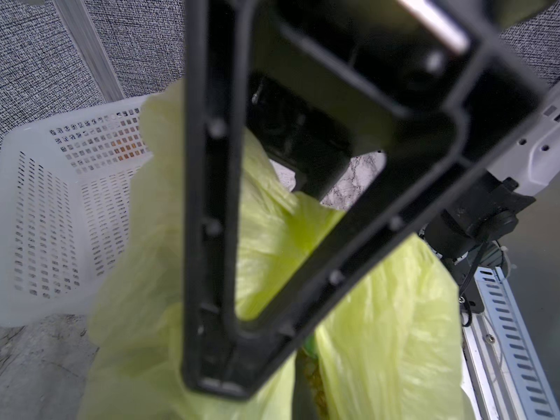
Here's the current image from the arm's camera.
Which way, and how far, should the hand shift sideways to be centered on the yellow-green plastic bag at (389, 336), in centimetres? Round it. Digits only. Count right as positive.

3

